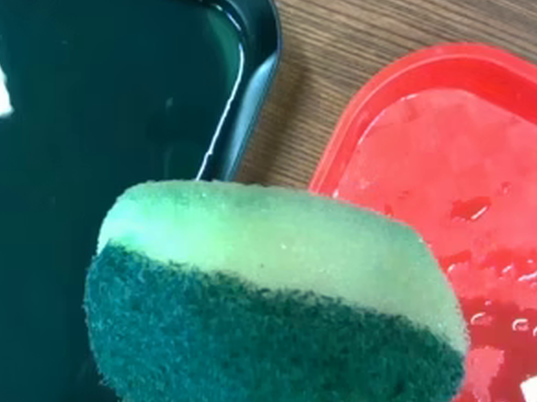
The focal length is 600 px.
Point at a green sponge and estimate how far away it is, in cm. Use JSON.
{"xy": [278, 338], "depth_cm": 7.4}
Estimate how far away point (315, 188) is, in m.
0.216
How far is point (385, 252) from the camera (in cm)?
8.2
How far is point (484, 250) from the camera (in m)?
0.240
